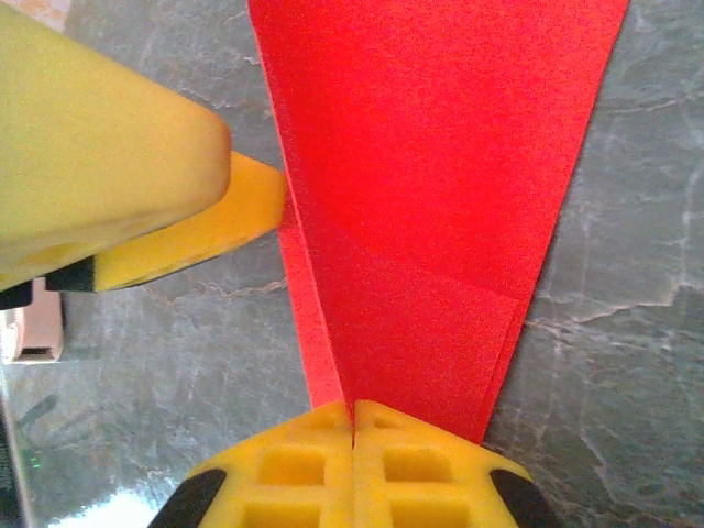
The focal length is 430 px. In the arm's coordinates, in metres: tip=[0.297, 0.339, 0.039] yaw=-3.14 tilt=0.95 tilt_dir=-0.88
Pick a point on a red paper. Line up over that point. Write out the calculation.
Red paper: pixel (429, 198)
Spot straight below the gripper: (413, 413)
Offset right in the image ~ 0.012 m
Offset up in the image ~ 0.053 m
Image right, in the arm's axes = (cos(yaw), sin(yaw)) = (cos(-3.14), sin(-3.14)) = (-1.000, -0.002)
Image up, in the arm's axes = (-sin(yaw), cos(yaw)) = (0.002, -1.000)
Move = offset right * image right + offset up * image up = 0.012 * (-1.000, -0.002) + 0.053 * (0.002, -1.000) = (-0.012, -0.053) m
Target = tip + move = (0.297, 0.339) + (-0.012, -0.053) = (0.285, 0.286) m
Length of the move = sqrt((-0.012)**2 + (-0.053)**2) = 0.054 m
Lined up before the move (within 0.02 m)? 0.054 >= 0.02, so no
